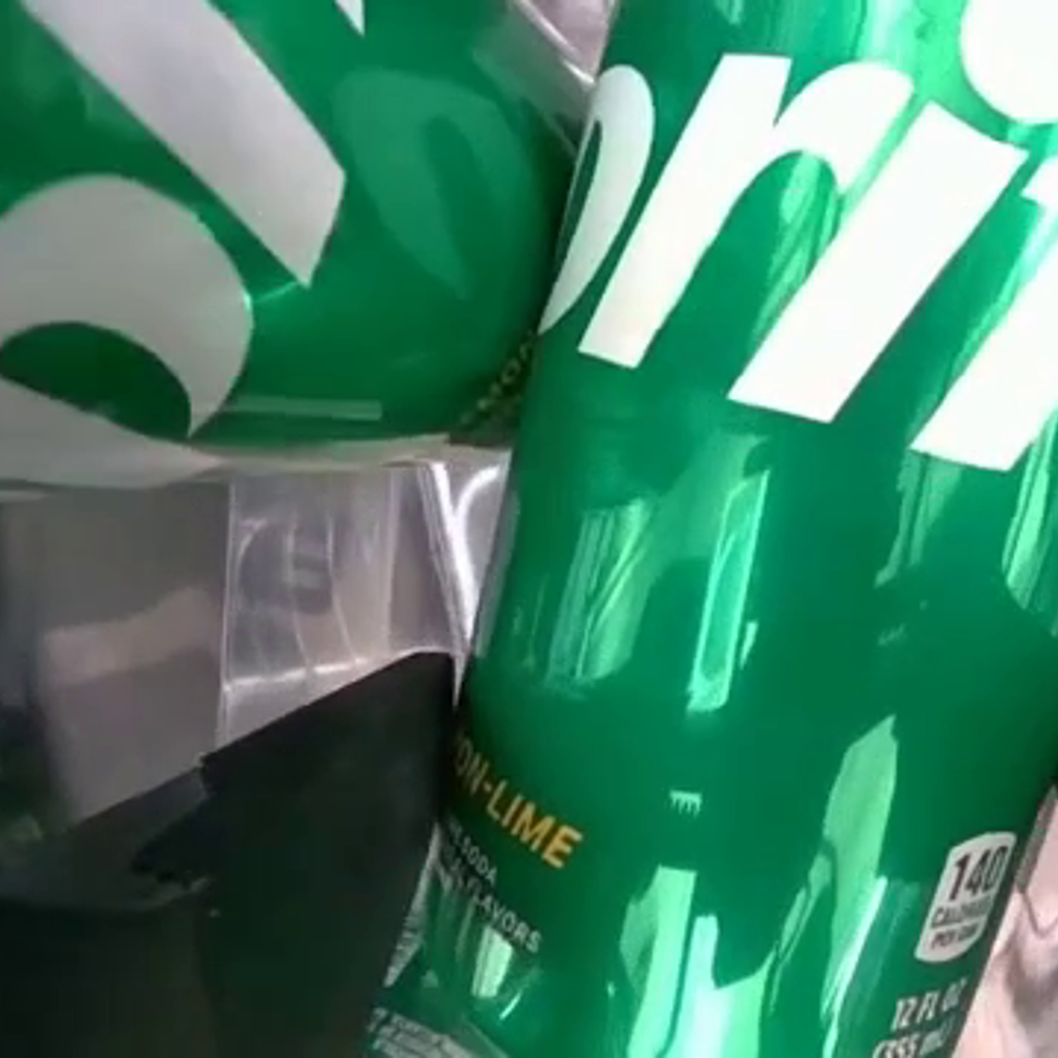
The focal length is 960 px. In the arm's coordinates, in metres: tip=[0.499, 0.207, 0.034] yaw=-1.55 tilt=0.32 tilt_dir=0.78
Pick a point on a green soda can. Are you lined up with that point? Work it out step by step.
Green soda can: at (912, 195)
Spot straight below the gripper: (758, 703)
Gap right in the picture ≈ 0.015 m
Gap up in the picture ≈ 0.049 m
Picture right, in the arm's axes = (cos(yaw), sin(yaw)) = (cos(-1.55), sin(-1.55)) = (0.021, -1.000)
Picture up, in the arm's axes = (-sin(yaw), cos(yaw)) = (1.000, 0.021)
Move = gap right × picture right + gap up × picture up = 0.015 × (0.021, -1.000) + 0.049 × (1.000, 0.021) = (0.049, -0.014) m
Goal = tip + move = (0.499, 0.207) + (0.049, -0.014) = (0.548, 0.193) m
Distance to move = √(0.049² + (-0.014)²) = 0.051 m
Lined up (within 0.02 m)? 0.051 ≥ 0.02, so no
